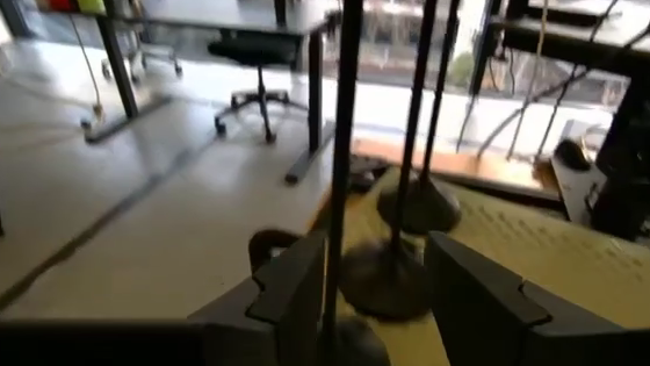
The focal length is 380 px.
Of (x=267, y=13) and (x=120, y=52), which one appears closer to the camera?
(x=267, y=13)

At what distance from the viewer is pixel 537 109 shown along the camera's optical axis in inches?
104.06

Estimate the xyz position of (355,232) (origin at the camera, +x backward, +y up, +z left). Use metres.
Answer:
(-0.285, -0.038, -0.024)

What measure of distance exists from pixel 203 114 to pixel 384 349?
2.71m

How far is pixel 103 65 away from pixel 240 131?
1.61 meters

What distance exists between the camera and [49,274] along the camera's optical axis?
4.946ft

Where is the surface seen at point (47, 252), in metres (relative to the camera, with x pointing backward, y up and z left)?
(-1.600, -0.291, 1.159)

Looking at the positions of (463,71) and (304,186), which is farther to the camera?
(463,71)

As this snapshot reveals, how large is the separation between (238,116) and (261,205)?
3.399 feet

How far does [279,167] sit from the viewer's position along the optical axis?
85.14 inches

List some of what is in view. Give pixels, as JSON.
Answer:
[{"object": "candlestick holder", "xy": [341, 143]}]

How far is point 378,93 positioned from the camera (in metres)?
3.03

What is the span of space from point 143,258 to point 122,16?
1114mm

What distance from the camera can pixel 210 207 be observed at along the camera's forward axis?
6.137ft

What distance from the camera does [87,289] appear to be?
145.2 centimetres

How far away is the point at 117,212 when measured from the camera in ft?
5.99

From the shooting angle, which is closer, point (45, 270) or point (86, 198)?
point (45, 270)

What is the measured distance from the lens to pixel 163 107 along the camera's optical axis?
2.79 m
